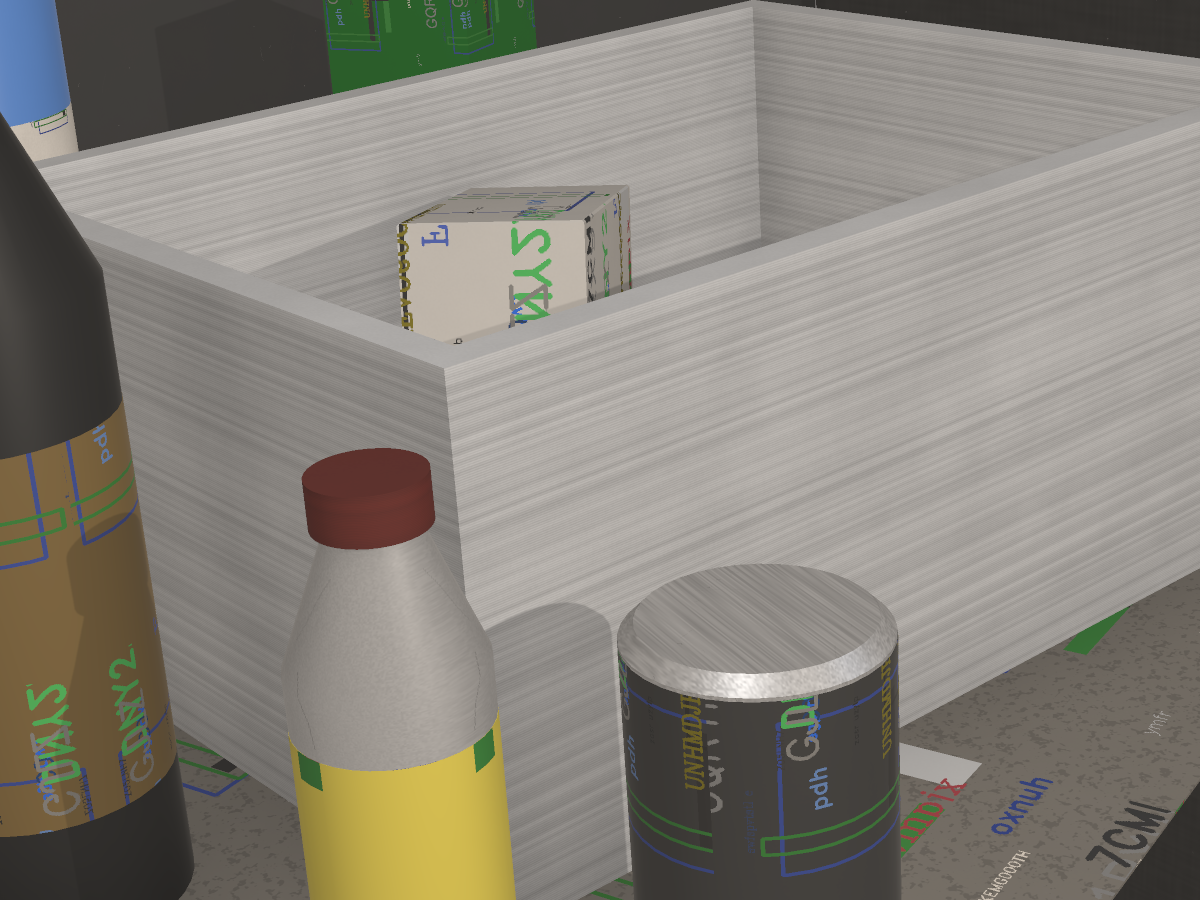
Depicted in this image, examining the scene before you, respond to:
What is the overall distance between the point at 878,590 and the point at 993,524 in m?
0.055

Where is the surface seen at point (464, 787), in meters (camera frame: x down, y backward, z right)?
(0.080, -0.507, -0.032)

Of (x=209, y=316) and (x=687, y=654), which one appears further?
(x=209, y=316)

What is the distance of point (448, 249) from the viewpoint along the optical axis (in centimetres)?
73.9

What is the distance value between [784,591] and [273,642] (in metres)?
0.200

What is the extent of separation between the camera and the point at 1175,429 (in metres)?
0.755

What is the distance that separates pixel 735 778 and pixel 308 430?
17.9cm

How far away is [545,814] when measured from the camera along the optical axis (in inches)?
23.47

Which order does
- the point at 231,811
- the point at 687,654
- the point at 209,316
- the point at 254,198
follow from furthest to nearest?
the point at 254,198
the point at 231,811
the point at 209,316
the point at 687,654

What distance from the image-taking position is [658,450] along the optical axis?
0.590 metres

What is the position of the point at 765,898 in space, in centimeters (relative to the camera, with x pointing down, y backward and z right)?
(10.3, -49.2, 3.8)

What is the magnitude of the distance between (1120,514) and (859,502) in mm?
139

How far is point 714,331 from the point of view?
0.593 metres

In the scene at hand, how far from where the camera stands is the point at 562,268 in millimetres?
736

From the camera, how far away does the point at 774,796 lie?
0.482m

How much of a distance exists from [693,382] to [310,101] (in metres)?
0.306

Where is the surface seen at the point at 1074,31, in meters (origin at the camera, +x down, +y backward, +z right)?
(-0.253, -1.294, 0.287)

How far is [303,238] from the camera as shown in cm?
84.1

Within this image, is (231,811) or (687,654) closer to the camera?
(687,654)

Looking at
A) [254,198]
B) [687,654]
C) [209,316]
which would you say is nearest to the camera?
[687,654]

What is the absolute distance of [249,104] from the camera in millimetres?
1218

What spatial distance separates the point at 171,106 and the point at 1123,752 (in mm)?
714
